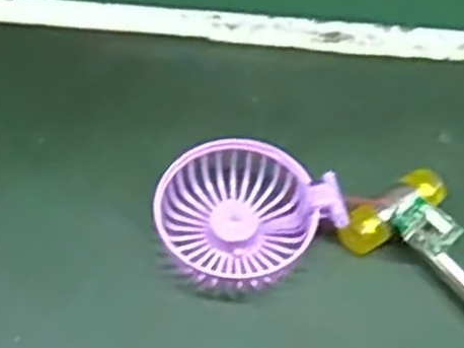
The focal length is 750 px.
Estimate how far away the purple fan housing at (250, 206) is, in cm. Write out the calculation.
Edges: (153, 216), (349, 216)
Real size ≈ 11.4 cm
Size in the image = 349 - 153 = 196 px
Depth = focal length × real size / size in the image = 750 × 11.4 / 196 = 43.6 cm
